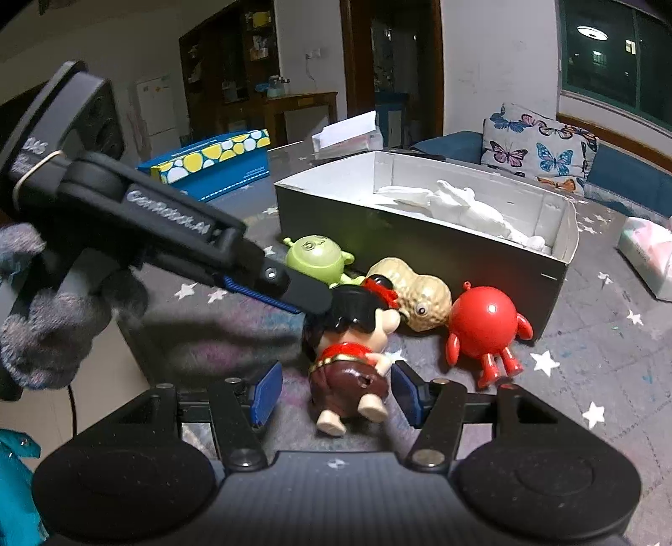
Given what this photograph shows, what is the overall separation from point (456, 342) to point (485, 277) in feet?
0.180

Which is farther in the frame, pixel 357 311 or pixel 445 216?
pixel 445 216

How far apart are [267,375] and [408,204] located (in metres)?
0.359

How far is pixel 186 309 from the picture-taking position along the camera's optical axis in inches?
10.69

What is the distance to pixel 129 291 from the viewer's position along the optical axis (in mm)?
135

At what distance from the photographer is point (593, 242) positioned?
0.327 metres

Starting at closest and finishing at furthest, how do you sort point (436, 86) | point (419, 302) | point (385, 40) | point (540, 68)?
point (419, 302)
point (540, 68)
point (436, 86)
point (385, 40)

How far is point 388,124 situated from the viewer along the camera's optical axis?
313.2cm

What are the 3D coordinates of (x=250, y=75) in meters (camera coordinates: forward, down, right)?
(2.856, -2.485, -1.010)

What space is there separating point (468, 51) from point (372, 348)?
2204 millimetres

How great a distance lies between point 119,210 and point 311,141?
2.810ft

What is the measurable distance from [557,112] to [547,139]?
49.0cm

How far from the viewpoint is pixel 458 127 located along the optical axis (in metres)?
1.827

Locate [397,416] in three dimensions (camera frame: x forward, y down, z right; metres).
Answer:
(0.177, 0.076, 0.036)

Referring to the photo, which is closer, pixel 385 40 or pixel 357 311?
pixel 357 311

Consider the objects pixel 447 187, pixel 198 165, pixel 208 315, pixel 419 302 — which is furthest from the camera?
pixel 198 165

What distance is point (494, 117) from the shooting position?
1.419 metres

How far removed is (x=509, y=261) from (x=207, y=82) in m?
4.596

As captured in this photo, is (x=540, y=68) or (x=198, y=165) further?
(x=540, y=68)

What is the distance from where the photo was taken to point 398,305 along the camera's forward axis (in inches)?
8.79

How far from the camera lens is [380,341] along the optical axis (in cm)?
17.4

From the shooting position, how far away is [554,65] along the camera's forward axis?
1143mm

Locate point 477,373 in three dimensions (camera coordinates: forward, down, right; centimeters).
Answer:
(19.5, 5.7, 9.6)
